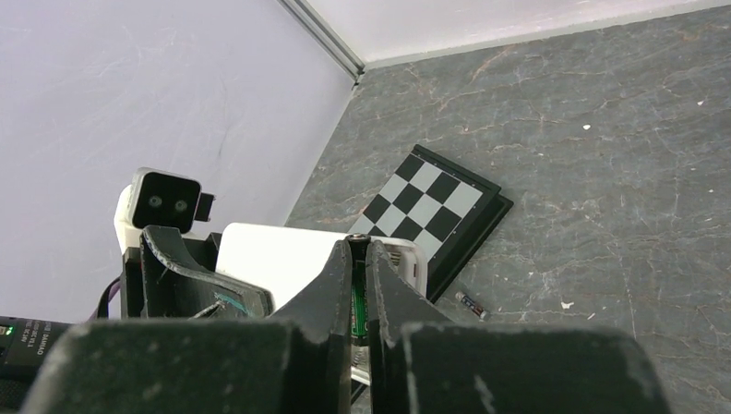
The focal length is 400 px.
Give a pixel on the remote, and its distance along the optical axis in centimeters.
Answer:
(281, 255), 19.1 centimeters

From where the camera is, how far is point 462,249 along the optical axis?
0.45 m

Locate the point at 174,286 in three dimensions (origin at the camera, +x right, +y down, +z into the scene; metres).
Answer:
(-0.111, 0.047, 0.232)

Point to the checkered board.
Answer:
(435, 204)

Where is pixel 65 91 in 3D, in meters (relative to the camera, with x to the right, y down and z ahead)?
(-0.423, -0.163, 0.554)

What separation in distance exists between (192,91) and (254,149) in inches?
5.76

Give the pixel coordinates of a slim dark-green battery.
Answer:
(357, 304)

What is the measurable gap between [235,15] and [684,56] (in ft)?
2.15

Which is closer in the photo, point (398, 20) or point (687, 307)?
point (687, 307)

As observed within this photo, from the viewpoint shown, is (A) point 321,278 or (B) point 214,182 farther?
(B) point 214,182

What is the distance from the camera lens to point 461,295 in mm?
436

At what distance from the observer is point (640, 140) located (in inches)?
15.62

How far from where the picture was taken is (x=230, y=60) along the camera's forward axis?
703mm

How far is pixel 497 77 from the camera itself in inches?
22.25

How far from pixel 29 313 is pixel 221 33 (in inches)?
20.49

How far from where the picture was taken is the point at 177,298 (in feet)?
0.75

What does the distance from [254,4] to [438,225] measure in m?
0.54

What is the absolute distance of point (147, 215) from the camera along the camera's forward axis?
0.894 feet

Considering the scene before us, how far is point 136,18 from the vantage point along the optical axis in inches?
23.54

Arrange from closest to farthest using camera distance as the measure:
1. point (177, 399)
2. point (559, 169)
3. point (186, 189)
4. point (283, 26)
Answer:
point (177, 399)
point (186, 189)
point (559, 169)
point (283, 26)
